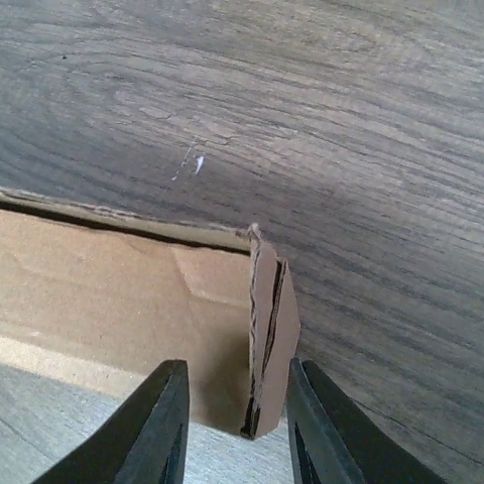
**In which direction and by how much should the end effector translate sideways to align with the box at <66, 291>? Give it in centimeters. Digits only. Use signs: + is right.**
-5.4

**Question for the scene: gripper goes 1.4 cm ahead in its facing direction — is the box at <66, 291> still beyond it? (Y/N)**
Y

